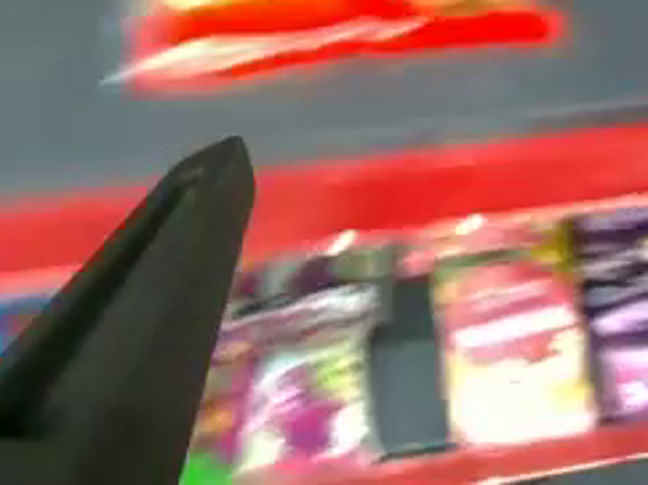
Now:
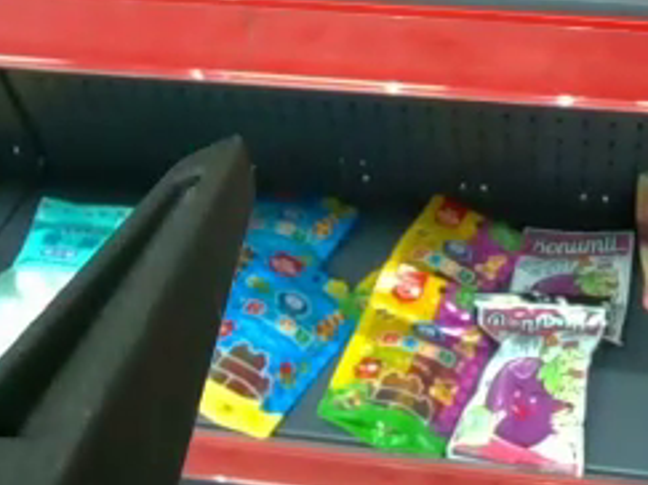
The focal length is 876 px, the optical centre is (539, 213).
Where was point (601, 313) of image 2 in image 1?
[364, 295]
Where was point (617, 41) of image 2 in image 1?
[277, 195]
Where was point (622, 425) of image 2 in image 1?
[405, 403]
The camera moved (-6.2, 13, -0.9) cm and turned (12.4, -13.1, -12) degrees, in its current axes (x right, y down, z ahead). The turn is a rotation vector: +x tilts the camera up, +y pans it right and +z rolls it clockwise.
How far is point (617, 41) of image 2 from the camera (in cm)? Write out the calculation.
Same point in image 1: (277, 195)
Lens distortion: small
Corrected for the turn = (277, 195) rotated by (-12.4, 13.1, 12) degrees = (471, 351)
Disparity in y = 351 - 41 = 310 px
Pixels from centre = 351 - 213 = 138 px
Depth = (focal length × move down - pixels from centre × move ahead) / disparity = (876 × 13 - 138 × (-0.9)) / 310 = (11388 - (-124.2)) / 310 = 11512.2 / 310 = 37.1 cm
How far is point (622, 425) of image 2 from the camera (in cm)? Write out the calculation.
Same point in image 1: (405, 403)
Lens distortion: small
Corrected for the turn = (405, 403) rotated by (-12.4, 13.1, 12) degrees = (544, 596)
Disparity in y = 596 - 425 = 171 px
Pixels from centre = 596 - 213 = 383 px
Depth = (focal length × move down - pixels from centre × move ahead) / disparity = (876 × 13 - 383 × (-0.9)) / 171 = (11388 - (-344.7)) / 171 = 11732.7 / 171 = 68.6 cm
